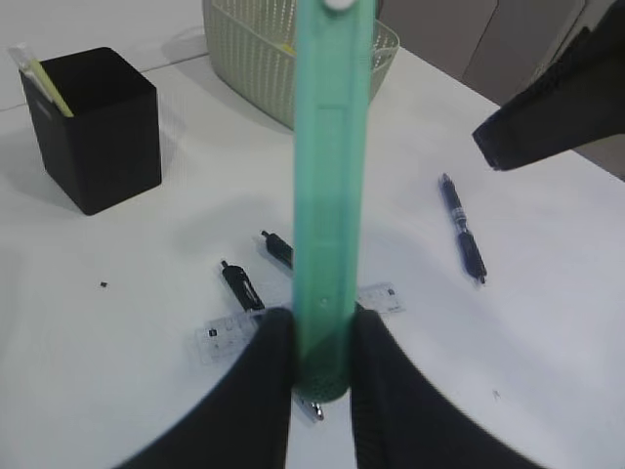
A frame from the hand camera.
> farther from camera: the green utility knife at (331, 195) than point (261, 294)? Write 1 for yes and 0 for no.
0
> Estimate the camera's range to point (513, 401). No need to be exact. Reply in plain English.
Somewhere near 37 cm.
> From the camera, how far is point (87, 120)? No need to be exact. Reply in plain English.
About 34 cm.
> Need to know the nearer one: point (475, 203) or point (62, 256). Reply in plain English.
That's point (62, 256).
> Work out how far point (183, 344) is from the camera's viewpoint. No need to be exact. Reply in plain English.
About 35 cm from the camera.
> Find the distance between point (100, 161) and the camera. No need to be exact. Reply in plain English.
37 cm from the camera.
